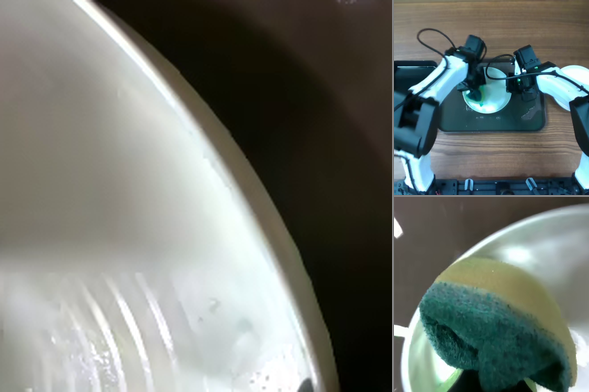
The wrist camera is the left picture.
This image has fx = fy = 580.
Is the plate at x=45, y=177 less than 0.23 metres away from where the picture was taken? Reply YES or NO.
YES
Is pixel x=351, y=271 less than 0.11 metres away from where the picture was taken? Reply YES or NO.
YES
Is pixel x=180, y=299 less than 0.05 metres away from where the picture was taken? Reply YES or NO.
NO
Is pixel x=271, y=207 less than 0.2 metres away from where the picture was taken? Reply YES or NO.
YES
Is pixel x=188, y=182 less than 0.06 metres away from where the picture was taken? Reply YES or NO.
NO
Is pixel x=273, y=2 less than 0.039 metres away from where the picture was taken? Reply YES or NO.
NO
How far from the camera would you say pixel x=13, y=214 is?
Around 0.128 metres
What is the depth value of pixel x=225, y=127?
Around 0.099 metres
